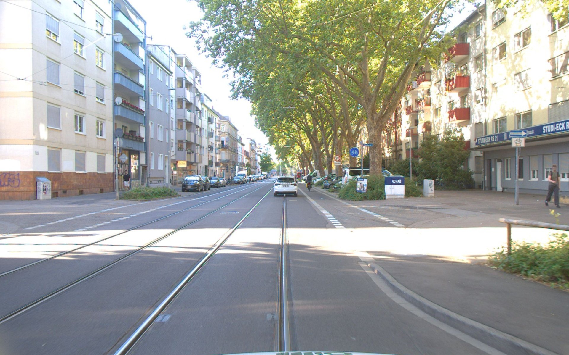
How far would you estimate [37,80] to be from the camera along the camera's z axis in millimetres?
29331

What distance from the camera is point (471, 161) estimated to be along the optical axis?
43597mm

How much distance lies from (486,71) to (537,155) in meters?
10.6

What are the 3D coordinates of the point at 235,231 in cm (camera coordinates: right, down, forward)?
(-149, 152, 1335)

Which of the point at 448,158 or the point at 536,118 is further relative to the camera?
the point at 448,158

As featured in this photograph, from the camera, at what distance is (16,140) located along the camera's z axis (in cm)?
2888

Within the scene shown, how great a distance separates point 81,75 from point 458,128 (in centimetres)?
3120

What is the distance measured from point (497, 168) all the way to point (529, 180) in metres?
5.44

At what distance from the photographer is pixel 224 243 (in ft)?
35.5

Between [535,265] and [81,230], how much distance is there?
12.0m

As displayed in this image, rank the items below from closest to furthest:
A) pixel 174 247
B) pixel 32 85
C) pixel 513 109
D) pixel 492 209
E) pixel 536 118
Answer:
1. pixel 174 247
2. pixel 492 209
3. pixel 32 85
4. pixel 536 118
5. pixel 513 109

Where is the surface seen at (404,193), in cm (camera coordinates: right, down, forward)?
(713, 110, 2964)

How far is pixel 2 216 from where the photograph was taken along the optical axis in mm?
19017

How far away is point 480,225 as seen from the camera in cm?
1408

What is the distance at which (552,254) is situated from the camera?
7.04 metres

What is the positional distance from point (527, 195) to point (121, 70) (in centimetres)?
3746

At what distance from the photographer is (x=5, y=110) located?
28.9m

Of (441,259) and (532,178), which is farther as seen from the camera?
(532,178)

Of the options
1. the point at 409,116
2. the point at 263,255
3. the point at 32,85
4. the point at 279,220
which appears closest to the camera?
the point at 263,255

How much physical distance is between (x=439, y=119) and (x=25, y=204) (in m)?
40.9

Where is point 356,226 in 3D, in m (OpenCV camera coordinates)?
(2.02, 1.48, 14.22)

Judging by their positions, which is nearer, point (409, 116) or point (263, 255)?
point (263, 255)

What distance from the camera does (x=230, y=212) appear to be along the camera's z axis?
19692mm
